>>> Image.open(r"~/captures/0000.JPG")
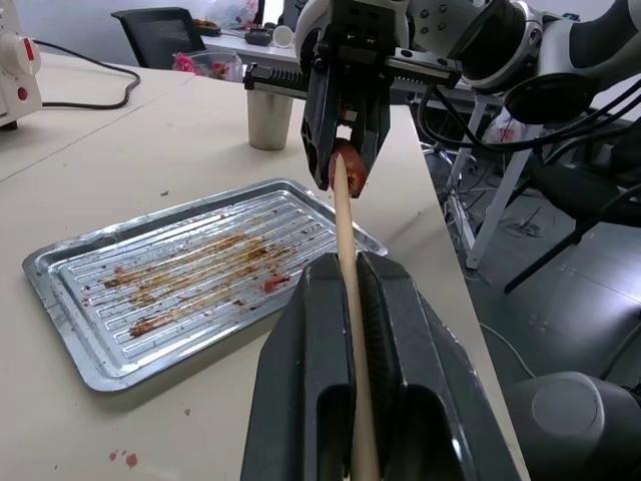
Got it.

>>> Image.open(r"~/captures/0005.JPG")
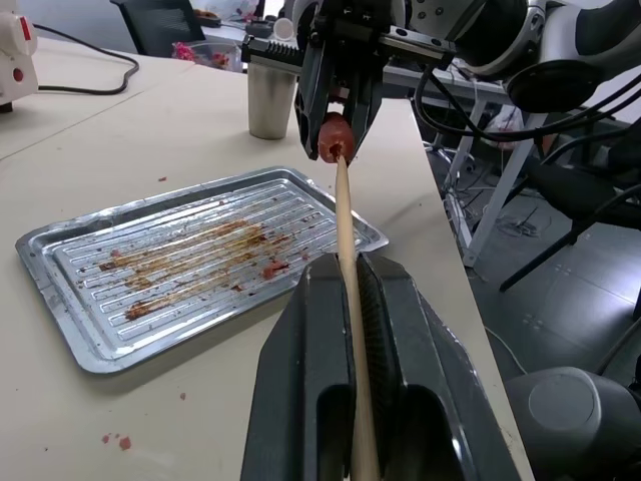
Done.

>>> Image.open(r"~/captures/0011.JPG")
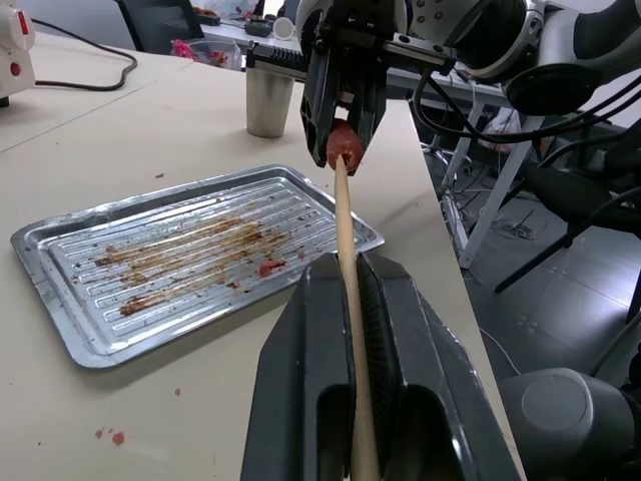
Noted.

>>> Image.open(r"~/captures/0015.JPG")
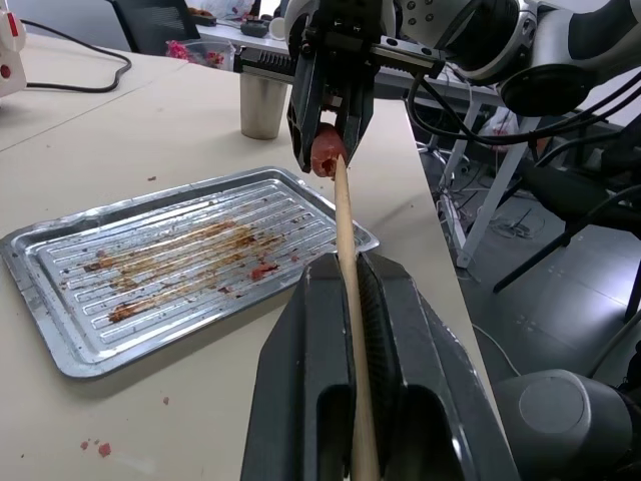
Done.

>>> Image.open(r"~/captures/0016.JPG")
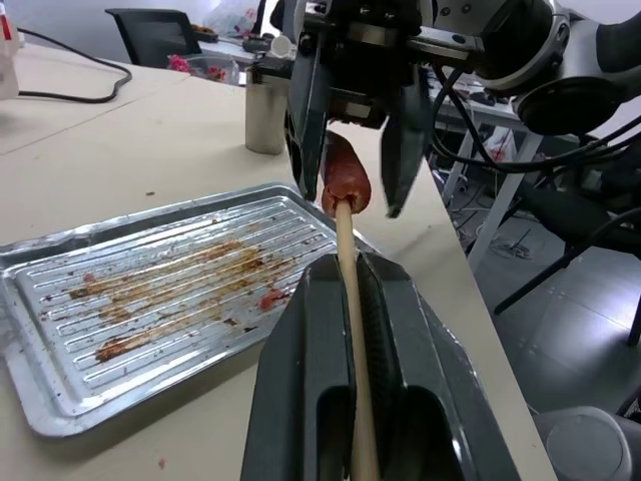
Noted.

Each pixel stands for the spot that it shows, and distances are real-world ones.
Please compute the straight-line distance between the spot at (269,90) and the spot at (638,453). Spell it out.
forty-five centimetres
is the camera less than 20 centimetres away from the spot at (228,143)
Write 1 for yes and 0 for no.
0
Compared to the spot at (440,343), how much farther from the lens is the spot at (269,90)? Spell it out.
thirty-five centimetres
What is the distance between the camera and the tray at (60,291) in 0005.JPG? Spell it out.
twenty-three centimetres
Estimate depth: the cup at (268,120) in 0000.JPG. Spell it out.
forty-seven centimetres
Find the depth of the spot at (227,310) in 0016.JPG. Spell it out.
twenty-three centimetres
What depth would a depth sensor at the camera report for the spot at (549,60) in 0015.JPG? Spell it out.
twenty-nine centimetres
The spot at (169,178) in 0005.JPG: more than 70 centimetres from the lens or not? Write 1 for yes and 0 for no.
0
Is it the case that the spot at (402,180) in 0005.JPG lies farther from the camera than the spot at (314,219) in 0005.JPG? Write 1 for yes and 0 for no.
1
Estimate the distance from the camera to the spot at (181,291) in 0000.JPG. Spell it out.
twenty-six centimetres
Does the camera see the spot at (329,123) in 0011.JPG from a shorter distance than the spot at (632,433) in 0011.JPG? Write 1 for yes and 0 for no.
1
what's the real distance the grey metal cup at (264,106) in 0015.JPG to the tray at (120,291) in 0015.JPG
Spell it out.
thirty centimetres
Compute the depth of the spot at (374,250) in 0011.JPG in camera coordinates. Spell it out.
thirty-three centimetres
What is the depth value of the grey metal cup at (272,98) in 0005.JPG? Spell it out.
forty-six centimetres
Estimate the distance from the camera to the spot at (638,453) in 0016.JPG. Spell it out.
twenty-nine centimetres
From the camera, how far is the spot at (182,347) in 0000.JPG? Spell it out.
twenty-two centimetres
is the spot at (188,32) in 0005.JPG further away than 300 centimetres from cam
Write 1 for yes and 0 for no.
0
